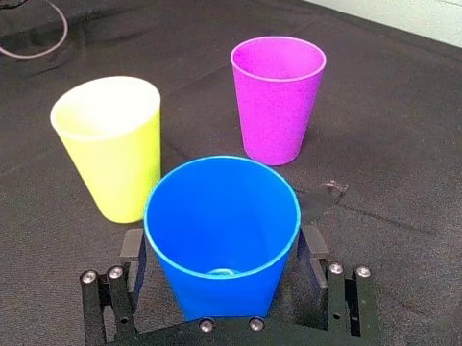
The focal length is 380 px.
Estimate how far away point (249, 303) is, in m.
0.156
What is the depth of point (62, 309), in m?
0.208
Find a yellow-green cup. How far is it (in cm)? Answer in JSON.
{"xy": [109, 146], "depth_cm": 20.0}
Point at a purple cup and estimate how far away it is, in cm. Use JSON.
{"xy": [278, 97], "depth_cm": 24.0}
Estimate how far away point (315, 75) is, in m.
0.237
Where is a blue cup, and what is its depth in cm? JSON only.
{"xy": [222, 206], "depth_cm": 18.6}
